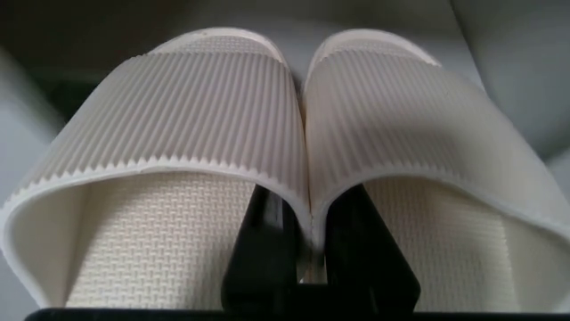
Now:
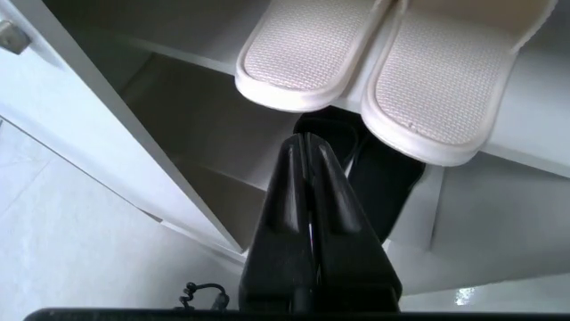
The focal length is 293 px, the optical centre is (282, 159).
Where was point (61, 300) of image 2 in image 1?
out of view
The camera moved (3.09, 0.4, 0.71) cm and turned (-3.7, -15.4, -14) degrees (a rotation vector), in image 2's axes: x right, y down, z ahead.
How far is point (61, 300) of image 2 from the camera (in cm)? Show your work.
In image 1: out of view, so can't triangulate
Estimated depth ≈ 73.9 cm
